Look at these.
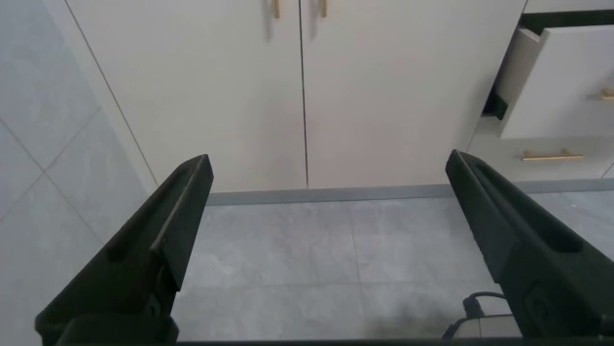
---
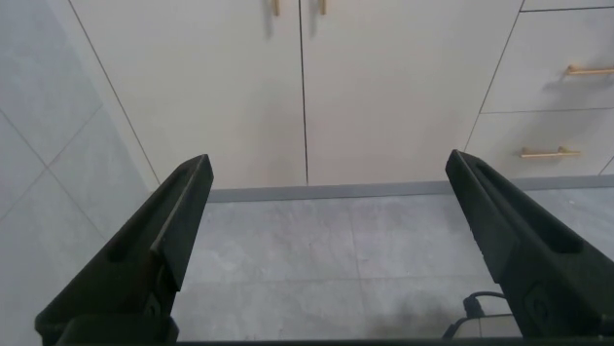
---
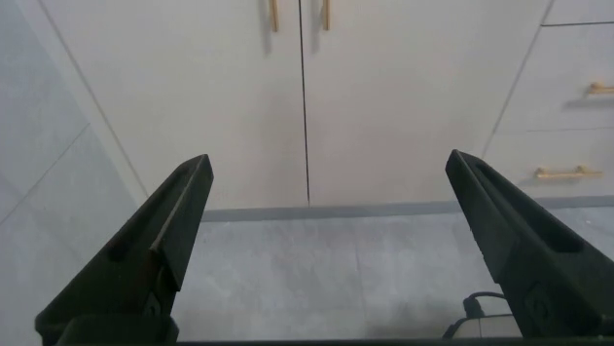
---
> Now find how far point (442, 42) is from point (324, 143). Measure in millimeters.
~305 mm.
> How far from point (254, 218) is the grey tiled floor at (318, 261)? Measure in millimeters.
~239 mm.
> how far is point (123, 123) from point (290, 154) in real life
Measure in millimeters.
~359 mm.
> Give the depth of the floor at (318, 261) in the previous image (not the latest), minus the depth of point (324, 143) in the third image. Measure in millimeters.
149 mm.
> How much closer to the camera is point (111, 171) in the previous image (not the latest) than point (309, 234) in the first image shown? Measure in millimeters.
218 mm.
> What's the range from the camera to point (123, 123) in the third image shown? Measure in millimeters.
~652 mm.
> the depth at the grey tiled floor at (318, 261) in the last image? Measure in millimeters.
~870 mm.
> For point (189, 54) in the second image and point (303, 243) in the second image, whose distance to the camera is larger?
Point (303, 243) in the second image.
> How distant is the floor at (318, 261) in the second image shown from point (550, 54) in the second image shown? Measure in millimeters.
~728 mm.
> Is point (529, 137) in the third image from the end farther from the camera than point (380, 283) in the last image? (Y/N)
N.
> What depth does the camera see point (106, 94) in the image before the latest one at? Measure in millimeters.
~683 mm.
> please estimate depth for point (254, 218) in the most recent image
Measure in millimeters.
~964 mm.
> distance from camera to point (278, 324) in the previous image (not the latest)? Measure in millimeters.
~749 mm.
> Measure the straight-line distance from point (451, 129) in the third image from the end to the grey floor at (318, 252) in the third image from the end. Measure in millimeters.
~479 mm.
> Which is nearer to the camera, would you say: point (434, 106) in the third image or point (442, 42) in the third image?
Point (442, 42) in the third image.
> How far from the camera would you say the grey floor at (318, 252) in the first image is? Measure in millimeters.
~888 mm.
